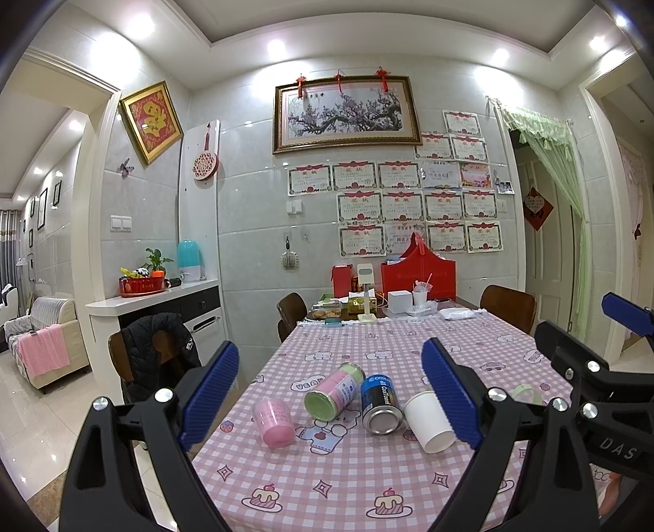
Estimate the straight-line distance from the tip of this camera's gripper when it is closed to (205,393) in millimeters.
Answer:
70

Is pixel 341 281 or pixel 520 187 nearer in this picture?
pixel 341 281

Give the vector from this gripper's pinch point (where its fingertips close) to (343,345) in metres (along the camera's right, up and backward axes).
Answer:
(0.049, -0.192, -0.650)

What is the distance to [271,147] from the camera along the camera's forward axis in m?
1.515

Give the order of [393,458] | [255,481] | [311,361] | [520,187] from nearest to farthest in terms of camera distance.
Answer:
[255,481] → [393,458] → [311,361] → [520,187]

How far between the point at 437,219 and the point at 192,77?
2.194 meters

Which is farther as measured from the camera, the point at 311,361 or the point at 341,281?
the point at 341,281

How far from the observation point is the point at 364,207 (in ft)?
4.889

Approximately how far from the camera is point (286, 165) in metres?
1.518

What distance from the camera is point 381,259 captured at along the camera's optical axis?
150.9 centimetres

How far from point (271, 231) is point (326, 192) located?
428 millimetres

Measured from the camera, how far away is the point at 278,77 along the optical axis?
1448mm

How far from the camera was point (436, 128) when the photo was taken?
4.506ft

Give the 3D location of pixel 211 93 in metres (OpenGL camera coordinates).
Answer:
(-0.965, 1.478, -1.519)

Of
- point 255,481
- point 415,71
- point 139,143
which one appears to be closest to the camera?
point 255,481

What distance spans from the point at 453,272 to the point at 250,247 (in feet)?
4.126

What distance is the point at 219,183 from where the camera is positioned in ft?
5.186

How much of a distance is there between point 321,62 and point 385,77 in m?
0.502

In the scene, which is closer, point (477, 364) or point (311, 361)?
point (477, 364)

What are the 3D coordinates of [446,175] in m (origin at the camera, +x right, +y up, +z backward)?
(0.757, 0.629, -1.403)

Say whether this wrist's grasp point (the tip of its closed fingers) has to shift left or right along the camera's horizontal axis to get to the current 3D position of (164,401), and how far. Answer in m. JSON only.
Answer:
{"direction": "left", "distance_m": 0.056}

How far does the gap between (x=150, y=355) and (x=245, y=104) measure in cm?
174.3

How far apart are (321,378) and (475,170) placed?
1.583 metres

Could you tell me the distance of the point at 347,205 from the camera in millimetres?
1502

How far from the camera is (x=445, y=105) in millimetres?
1342

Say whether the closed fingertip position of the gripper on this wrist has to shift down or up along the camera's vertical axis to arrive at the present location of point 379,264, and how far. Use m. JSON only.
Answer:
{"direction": "up", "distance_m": 0.088}

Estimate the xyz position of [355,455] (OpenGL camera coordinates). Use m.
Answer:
(0.041, -0.277, -0.312)
